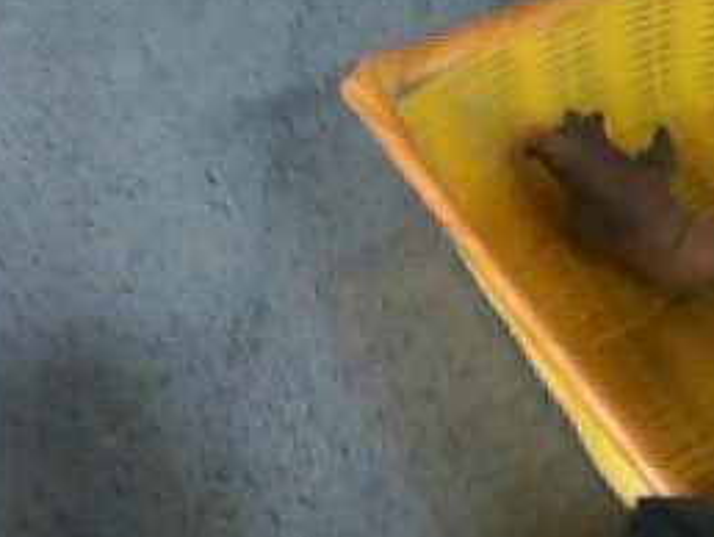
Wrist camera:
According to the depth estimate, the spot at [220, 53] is 58cm from the camera.
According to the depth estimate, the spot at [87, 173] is 53cm from the camera.
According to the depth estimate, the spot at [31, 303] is 49cm from the camera.
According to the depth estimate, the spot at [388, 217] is 54cm from the camera.
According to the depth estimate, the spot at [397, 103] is 49cm from the camera.
